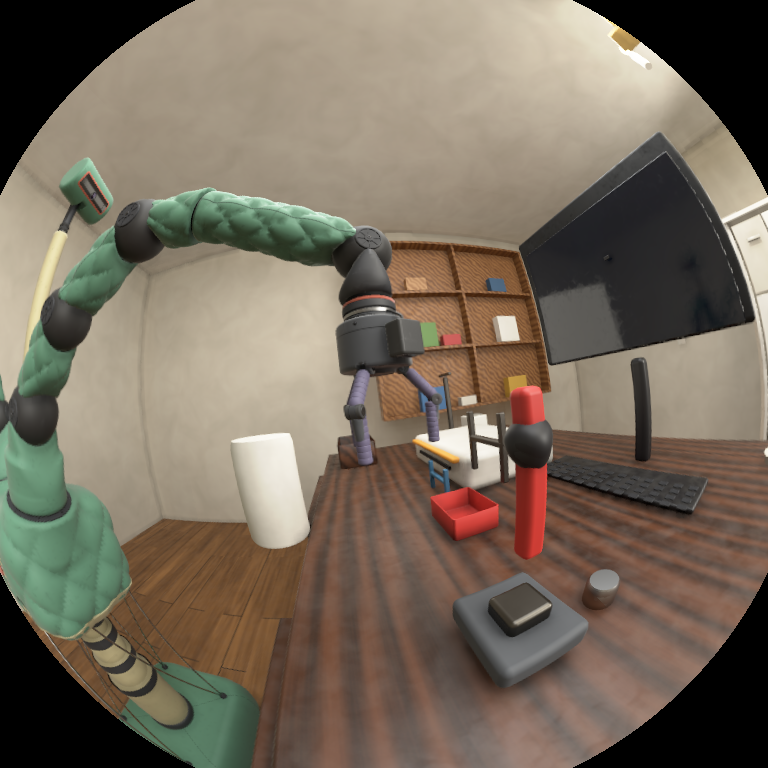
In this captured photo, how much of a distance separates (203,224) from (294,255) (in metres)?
0.135

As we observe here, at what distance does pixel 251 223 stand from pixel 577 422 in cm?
399.6

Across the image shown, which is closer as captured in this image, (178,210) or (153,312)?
(178,210)

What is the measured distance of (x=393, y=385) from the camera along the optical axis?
205.7 centimetres

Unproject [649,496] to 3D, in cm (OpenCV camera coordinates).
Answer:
(62.3, 26.4, 32.9)

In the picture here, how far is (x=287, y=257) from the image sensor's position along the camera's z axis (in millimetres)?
276

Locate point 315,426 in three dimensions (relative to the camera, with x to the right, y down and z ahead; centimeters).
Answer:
(-64.8, 40.2, 236.1)

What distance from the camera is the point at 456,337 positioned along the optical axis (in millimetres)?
2061

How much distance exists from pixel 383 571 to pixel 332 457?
4.113ft

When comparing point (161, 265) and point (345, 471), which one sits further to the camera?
point (161, 265)

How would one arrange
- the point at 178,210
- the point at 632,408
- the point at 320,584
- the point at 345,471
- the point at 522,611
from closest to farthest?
the point at 522,611 < the point at 178,210 < the point at 320,584 < the point at 345,471 < the point at 632,408

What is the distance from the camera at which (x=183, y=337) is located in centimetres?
218.1

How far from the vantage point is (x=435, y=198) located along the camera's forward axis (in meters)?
2.075

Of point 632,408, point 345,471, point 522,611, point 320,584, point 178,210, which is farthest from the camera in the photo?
point 632,408

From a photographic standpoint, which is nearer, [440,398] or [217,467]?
[440,398]

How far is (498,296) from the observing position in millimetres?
2259

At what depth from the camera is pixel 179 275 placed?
2.200 meters

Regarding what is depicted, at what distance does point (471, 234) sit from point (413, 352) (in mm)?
3303

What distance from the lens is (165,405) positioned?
6.863ft

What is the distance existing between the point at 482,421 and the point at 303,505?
134.8cm

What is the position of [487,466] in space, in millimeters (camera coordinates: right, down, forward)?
(332, 264, 753)

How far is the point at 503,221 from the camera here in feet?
7.995

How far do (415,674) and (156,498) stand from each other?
3.357 m
